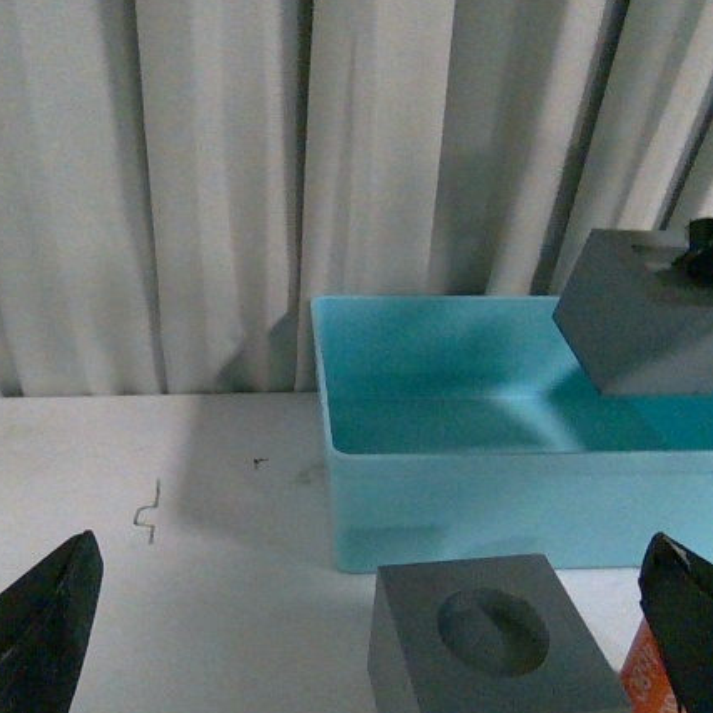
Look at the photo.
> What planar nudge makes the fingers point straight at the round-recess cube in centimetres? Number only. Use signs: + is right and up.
(+7.9, -18.6)
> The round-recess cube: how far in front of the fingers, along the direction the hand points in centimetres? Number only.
12.3
